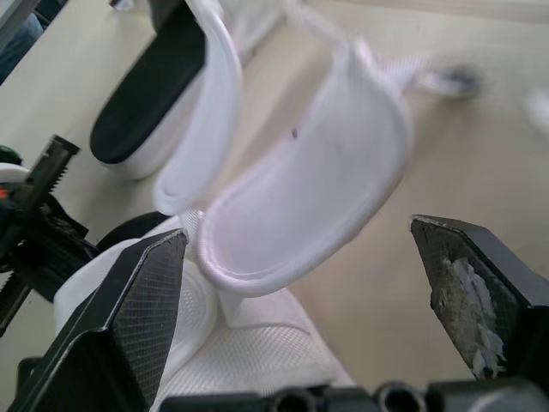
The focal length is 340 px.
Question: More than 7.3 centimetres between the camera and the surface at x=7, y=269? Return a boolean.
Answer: true

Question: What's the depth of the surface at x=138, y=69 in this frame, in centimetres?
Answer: approximately 25.1 centimetres

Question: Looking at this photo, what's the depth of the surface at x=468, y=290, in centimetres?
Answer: approximately 7.2 centimetres

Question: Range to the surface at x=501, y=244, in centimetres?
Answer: approximately 7.1 centimetres

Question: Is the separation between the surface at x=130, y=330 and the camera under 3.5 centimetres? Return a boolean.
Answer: false

